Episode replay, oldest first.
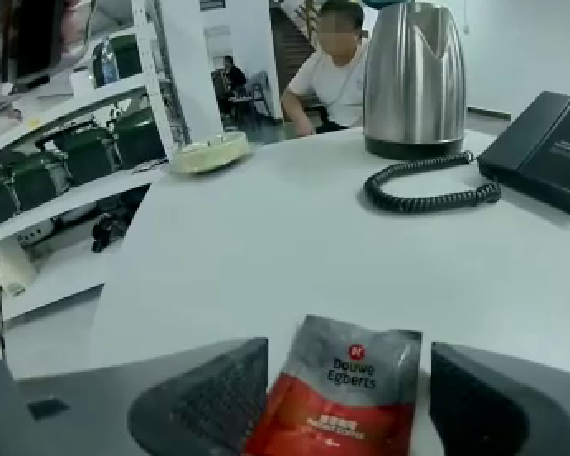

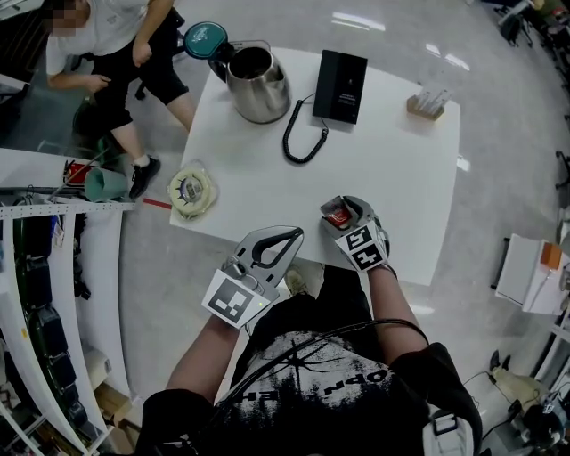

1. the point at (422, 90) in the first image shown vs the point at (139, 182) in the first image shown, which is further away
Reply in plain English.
That would be the point at (139, 182) in the first image shown.
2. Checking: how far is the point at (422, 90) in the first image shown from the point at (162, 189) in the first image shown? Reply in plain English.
My estimate is 0.381m.
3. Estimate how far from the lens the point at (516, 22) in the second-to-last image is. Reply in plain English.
Roughly 1.699m from the viewpoint.
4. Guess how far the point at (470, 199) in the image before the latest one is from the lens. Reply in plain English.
The point at (470, 199) in the image before the latest one sits about 0.176m away.
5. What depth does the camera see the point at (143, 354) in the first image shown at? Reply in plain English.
Roughly 0.128m.
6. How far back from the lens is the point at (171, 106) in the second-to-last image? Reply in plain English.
Maybe 1.469m.
